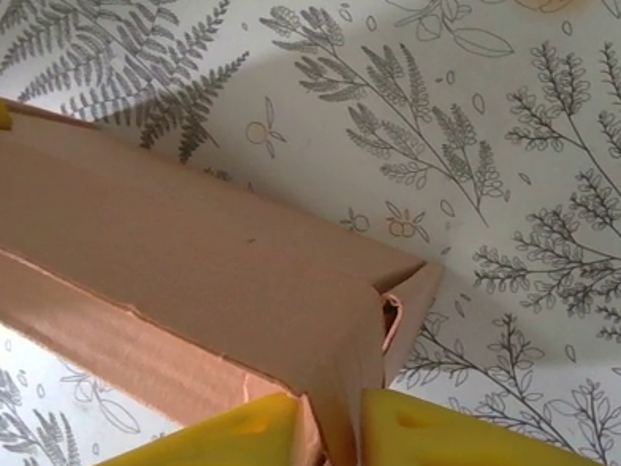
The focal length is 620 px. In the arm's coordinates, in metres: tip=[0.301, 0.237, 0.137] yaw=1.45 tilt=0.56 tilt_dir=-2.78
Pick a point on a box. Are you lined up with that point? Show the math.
Box: pixel (201, 295)
Going straight down, the gripper lands at: (341, 410)
Error right in the picture: about -0.024 m
Error up in the picture: about 0.017 m
Picture right, in the arm's axes = (cos(yaw), sin(yaw)) = (cos(1.45), sin(1.45)) = (0.121, 0.993)
Picture up, in the arm's axes = (-sin(yaw), cos(yaw)) = (-0.993, 0.121)
Move = error right * picture right + error up * picture up = -0.024 * (0.121, 0.993) + 0.017 * (-0.993, 0.121) = (-0.020, -0.022) m
Target = tip + move = (0.301, 0.237) + (-0.020, -0.022) = (0.281, 0.215) m
Distance to move = sqrt((-0.020)^2 + (-0.022)^2) = 0.030 m
Lined up (within 0.02 m)? 0.030 >= 0.02, so no
